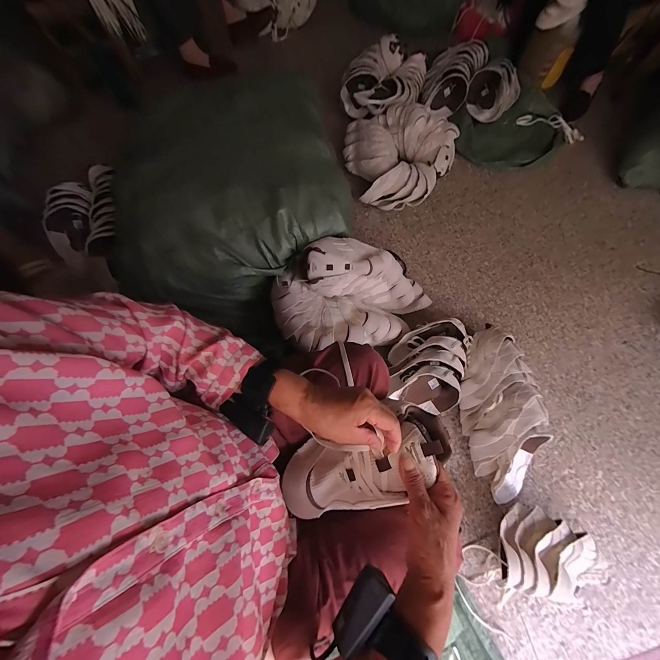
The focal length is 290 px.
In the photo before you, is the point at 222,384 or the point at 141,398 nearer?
the point at 141,398

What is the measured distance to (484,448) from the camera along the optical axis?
28.17 inches

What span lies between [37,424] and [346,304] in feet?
2.26

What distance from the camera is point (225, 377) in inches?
13.18

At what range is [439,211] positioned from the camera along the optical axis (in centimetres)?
108.1

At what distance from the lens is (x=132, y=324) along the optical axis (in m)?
0.29

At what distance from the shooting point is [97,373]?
0.708 ft

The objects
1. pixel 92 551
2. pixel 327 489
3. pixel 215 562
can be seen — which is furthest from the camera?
pixel 327 489

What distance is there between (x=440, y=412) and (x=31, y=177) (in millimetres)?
1746

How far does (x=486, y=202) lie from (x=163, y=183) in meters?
1.10

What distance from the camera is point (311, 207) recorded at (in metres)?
0.72

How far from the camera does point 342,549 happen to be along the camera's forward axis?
38.0 centimetres

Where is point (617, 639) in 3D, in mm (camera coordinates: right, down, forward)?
(683, 736, 678)

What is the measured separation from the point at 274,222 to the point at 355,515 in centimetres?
62.9

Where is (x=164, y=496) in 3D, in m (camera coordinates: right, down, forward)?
(-0.123, 0.124, 0.212)

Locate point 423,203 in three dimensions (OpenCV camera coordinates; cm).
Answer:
(35.6, -47.9, 108.2)

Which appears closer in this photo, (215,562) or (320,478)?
(215,562)

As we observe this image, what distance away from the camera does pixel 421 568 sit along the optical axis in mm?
295

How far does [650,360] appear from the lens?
0.91 metres

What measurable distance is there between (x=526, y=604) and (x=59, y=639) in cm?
97.3

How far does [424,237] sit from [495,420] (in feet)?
2.15

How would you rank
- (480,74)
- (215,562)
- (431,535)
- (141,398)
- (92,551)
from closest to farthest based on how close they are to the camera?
(92,551) < (215,562) < (141,398) < (431,535) < (480,74)

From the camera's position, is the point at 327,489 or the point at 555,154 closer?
the point at 327,489
